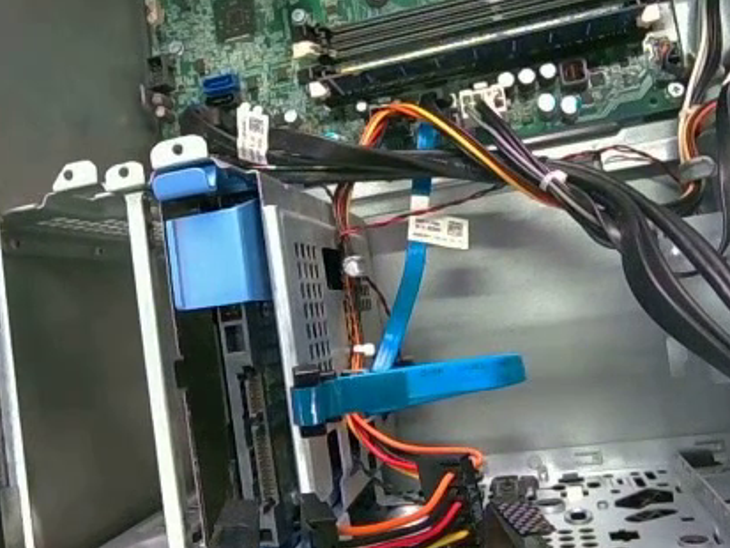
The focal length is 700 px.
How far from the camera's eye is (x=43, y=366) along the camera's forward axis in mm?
238

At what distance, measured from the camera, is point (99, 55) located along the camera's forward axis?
303 millimetres

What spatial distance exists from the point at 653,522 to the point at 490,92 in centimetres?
17.3

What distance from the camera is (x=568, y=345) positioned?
12.77 inches

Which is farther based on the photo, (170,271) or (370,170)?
(370,170)

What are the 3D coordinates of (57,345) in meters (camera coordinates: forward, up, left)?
(0.249, -0.026, 0.112)

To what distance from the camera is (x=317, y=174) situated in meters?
0.27

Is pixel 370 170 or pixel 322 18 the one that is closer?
pixel 370 170

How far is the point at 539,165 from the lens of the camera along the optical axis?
10.12 inches

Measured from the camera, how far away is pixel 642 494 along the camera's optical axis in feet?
0.90

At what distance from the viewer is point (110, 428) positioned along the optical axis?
27.0cm

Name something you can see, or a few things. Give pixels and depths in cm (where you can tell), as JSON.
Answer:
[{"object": "metal cage", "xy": [165, 409], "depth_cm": 19.8}, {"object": "blue data cable", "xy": [409, 391]}]

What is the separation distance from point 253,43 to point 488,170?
0.15 m

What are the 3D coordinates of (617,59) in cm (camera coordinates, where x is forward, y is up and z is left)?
(30.6, 9.3, -10.9)

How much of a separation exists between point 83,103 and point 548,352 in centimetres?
23.2

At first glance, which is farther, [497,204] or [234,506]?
[497,204]

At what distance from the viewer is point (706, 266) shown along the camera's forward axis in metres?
0.22

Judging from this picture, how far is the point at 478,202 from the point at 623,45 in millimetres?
92
